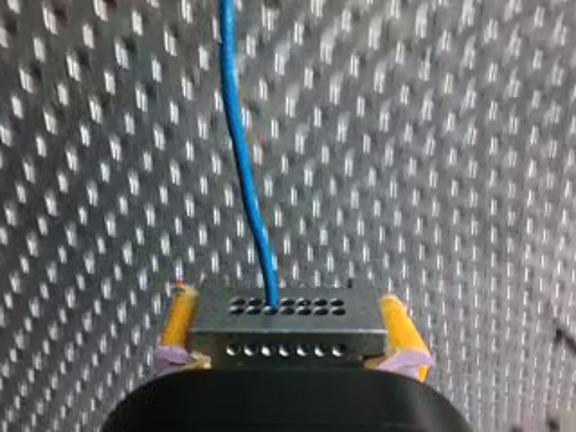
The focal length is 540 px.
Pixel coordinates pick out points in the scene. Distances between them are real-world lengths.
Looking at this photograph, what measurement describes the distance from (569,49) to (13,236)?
27.1cm

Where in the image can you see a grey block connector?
(287,341)

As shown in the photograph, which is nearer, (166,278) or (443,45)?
(443,45)

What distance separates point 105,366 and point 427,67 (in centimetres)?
24.6

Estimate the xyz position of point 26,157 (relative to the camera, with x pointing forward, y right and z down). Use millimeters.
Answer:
(239, -115, -26)

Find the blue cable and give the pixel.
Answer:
[243, 171]

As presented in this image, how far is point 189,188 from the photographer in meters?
0.26

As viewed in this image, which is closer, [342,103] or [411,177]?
[342,103]

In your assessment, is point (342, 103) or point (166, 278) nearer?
point (342, 103)

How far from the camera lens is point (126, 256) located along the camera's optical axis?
27.8 cm

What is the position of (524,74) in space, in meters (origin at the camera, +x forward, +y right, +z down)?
(0.247, 0.106, -0.063)

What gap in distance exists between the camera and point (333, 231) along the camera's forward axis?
0.940 feet

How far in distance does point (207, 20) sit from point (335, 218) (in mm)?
117

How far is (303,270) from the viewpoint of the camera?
300 mm

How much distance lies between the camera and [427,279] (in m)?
0.32

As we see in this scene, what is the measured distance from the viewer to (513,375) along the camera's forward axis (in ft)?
1.26

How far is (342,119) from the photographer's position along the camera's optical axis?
249mm

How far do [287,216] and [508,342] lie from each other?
190 millimetres

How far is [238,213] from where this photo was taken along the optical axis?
27.0 cm
